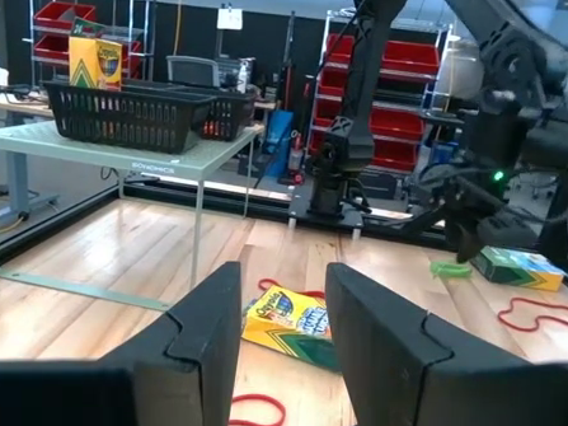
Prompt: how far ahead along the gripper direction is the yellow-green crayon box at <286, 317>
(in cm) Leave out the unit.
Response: 23.6

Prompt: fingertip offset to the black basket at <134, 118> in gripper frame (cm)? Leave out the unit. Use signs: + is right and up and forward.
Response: [-12.0, 0.6, 30.0]

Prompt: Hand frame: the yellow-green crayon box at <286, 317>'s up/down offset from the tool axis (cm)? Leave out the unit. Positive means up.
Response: -17.1

